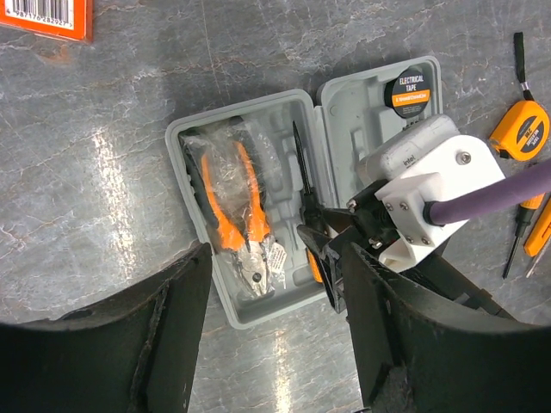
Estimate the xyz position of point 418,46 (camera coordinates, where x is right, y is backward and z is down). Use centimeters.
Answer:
(13.1, -31.7, -15.3)

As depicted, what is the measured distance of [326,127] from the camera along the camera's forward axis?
0.287 meters

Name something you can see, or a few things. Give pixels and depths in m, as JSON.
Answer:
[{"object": "red-orange packet", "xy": [52, 16], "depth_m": 0.206}, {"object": "grey tool kit case", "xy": [185, 141], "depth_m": 0.260}, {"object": "orange tape measure", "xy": [521, 128], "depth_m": 0.363}]

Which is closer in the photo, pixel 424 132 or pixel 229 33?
pixel 424 132

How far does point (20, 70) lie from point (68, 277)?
16.0cm

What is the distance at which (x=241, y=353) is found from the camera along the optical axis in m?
0.357

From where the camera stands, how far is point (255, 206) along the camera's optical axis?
287 mm

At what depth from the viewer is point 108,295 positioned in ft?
0.962

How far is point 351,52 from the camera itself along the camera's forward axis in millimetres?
298

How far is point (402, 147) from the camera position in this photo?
0.426ft

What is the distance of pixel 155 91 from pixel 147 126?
0.091 ft

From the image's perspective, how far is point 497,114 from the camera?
373 mm

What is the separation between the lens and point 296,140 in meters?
0.287

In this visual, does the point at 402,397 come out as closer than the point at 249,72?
Yes

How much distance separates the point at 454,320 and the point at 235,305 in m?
0.285

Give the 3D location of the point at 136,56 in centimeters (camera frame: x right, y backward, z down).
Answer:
(-10.7, -24.7, -11.2)

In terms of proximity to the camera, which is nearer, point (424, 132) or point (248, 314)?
point (424, 132)

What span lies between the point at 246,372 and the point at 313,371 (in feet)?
0.274
